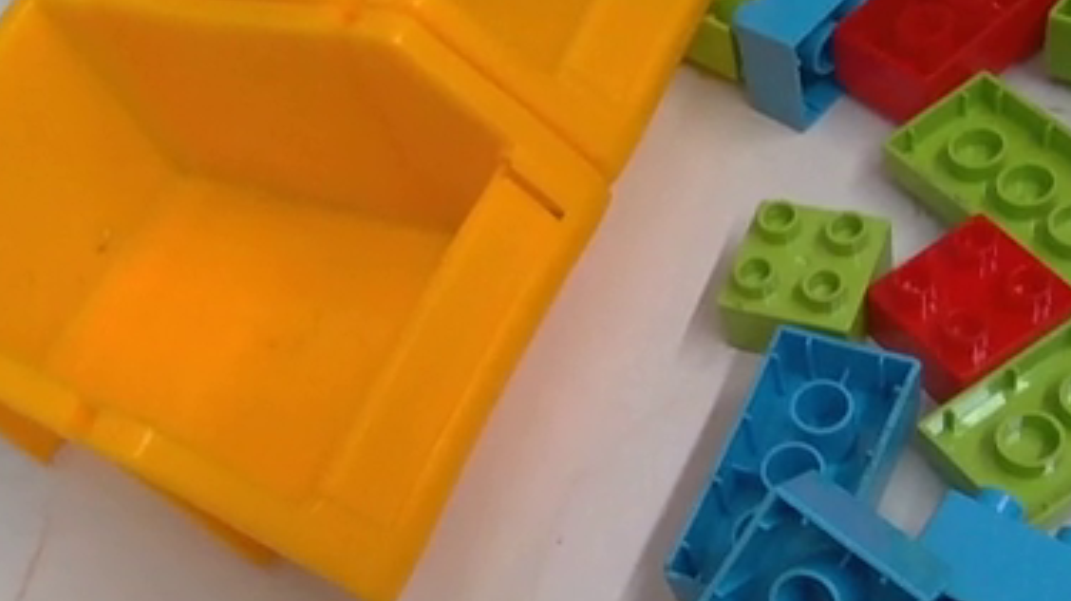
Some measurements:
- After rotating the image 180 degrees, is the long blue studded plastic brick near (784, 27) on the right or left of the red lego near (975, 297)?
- Right
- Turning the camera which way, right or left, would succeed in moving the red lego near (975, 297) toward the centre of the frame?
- Right
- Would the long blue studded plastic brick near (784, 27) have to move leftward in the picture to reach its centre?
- Yes
